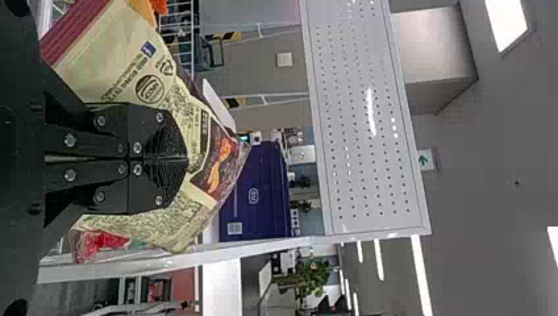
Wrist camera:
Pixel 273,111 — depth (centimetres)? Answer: 282 cm
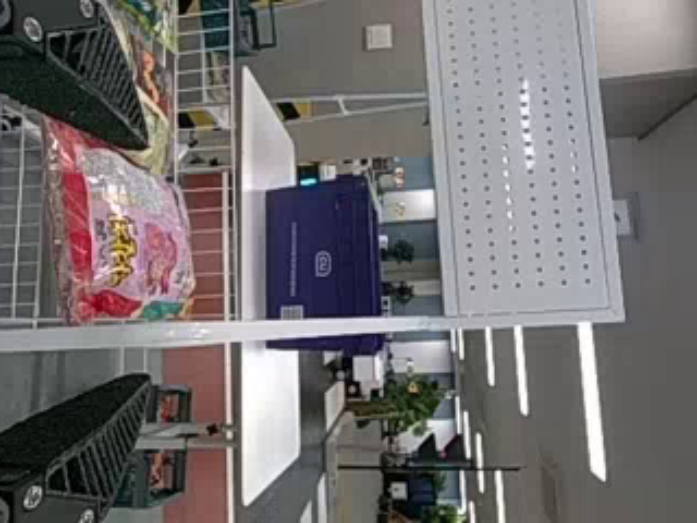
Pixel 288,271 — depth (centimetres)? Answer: 142 cm
